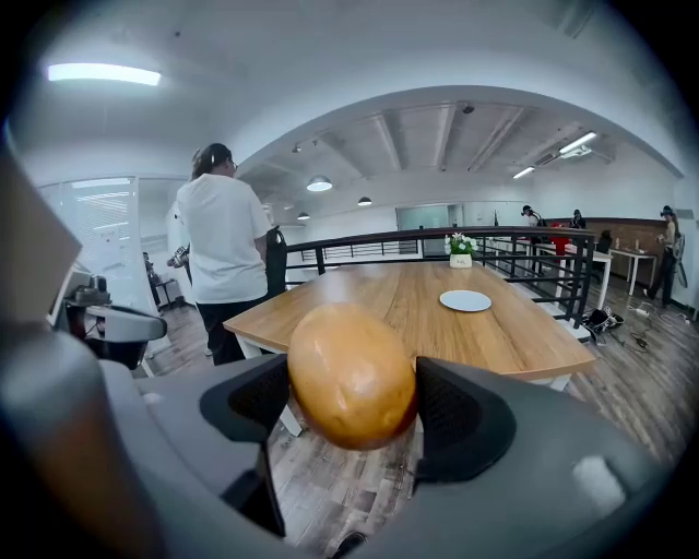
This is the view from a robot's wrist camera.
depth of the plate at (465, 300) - 43.8 centimeters.
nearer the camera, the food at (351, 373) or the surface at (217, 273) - The food at (351, 373).
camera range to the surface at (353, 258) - 694.1 centimeters.
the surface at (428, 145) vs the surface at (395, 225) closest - The surface at (428, 145).
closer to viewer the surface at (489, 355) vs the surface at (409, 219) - The surface at (489, 355).
